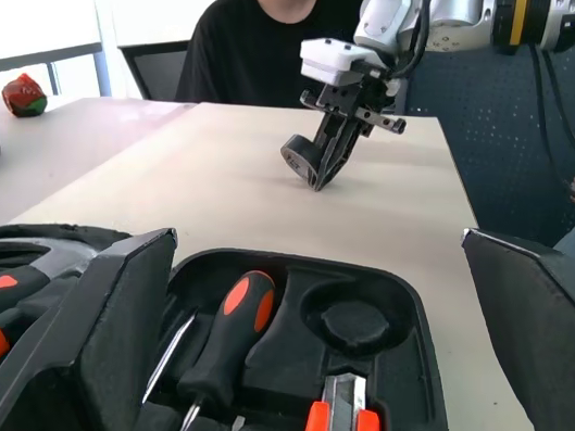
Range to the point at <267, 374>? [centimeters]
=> ~19.3 cm
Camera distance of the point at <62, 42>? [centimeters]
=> ~115.5 cm
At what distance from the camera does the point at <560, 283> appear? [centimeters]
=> ~7.0 cm
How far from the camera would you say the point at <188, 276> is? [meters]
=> ~0.249 m
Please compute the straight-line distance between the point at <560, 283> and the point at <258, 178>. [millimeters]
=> ~386 mm
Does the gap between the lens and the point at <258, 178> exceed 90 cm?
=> nope
